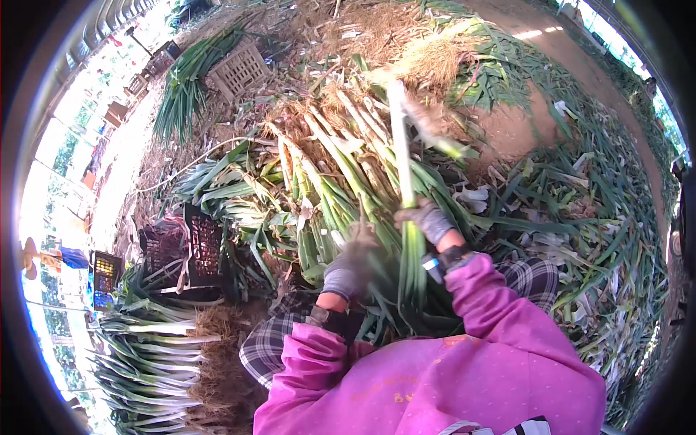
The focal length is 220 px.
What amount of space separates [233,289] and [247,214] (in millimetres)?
351

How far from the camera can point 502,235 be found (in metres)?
0.786

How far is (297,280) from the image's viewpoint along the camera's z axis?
79.7 cm

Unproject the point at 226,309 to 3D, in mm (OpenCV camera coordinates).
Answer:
(-547, 351, 765)

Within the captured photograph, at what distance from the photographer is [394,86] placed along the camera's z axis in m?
0.511

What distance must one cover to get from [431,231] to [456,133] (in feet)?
2.326

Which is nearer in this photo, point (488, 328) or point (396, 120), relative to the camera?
point (488, 328)

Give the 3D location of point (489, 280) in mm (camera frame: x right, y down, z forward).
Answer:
(233, 98, 338)

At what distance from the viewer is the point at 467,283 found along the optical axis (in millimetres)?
353

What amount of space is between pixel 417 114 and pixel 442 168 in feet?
1.161

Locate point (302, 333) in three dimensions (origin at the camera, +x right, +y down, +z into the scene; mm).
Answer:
(-97, 187, 344)

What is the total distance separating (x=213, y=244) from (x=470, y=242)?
101.2cm

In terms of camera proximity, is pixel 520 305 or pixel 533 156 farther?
pixel 533 156

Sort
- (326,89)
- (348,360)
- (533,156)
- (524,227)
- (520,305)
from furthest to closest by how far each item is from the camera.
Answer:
(533,156) > (524,227) > (326,89) > (348,360) > (520,305)

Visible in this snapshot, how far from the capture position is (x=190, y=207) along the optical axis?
0.692 metres

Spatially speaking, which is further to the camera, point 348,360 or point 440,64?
point 440,64

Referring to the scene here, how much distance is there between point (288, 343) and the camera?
0.335 m

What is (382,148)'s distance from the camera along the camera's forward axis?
25.59 inches

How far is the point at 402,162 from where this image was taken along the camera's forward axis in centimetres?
48.2

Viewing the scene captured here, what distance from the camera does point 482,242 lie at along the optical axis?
778 mm

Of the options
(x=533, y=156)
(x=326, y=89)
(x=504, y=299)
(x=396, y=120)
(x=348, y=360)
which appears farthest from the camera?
(x=533, y=156)

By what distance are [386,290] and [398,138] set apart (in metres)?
0.380

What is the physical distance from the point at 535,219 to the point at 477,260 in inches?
26.22
